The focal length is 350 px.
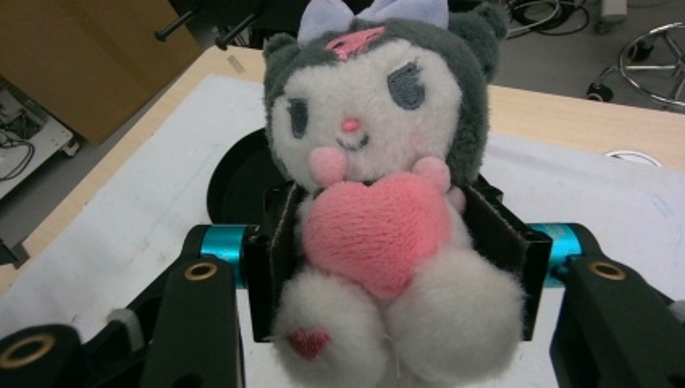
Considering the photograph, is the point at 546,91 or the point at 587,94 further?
the point at 546,91

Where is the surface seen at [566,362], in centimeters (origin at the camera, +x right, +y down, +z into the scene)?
(4.4, 3.3, 6.8)

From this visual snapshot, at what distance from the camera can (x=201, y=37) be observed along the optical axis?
1983 millimetres

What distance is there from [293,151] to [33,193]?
209.8 centimetres

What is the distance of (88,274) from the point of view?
0.401 meters

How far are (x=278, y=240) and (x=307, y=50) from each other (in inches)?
1.83

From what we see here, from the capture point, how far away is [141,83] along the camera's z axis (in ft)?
5.655

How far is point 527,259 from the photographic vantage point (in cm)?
7.2

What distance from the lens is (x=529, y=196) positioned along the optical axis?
1.005 ft

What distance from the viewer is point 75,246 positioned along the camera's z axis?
0.431 metres

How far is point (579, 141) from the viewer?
34.4 centimetres

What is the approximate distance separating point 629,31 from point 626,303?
5.144ft

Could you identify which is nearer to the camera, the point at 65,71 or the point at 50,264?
the point at 50,264

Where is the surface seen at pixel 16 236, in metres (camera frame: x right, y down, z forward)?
(-1.382, 0.184, 1.483)

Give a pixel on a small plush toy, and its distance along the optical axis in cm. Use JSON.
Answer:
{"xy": [380, 185], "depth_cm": 7.3}

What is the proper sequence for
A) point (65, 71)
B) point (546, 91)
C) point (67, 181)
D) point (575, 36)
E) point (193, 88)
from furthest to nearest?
1. point (67, 181)
2. point (65, 71)
3. point (575, 36)
4. point (546, 91)
5. point (193, 88)

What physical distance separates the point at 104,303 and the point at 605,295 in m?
0.443

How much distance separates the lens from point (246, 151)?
1.350ft
